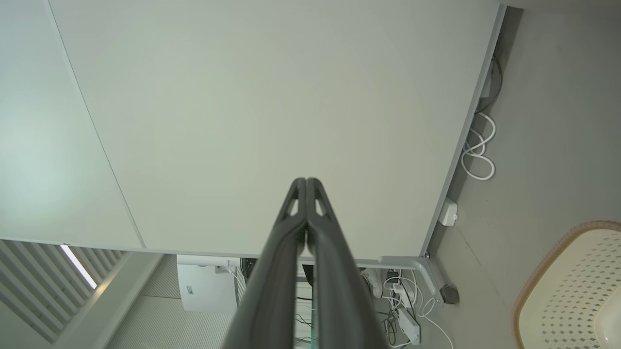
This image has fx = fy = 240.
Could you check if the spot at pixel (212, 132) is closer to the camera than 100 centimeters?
Yes.
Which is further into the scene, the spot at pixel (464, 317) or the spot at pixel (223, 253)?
The spot at pixel (223, 253).
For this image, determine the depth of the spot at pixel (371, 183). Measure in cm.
80.7 centimeters.
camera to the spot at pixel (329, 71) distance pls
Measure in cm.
63.2 centimeters.
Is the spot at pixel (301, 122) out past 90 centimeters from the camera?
No.
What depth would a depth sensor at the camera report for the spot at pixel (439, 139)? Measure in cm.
72.0 centimeters.
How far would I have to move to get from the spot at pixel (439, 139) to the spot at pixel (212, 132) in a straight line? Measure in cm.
69.6 centimeters.
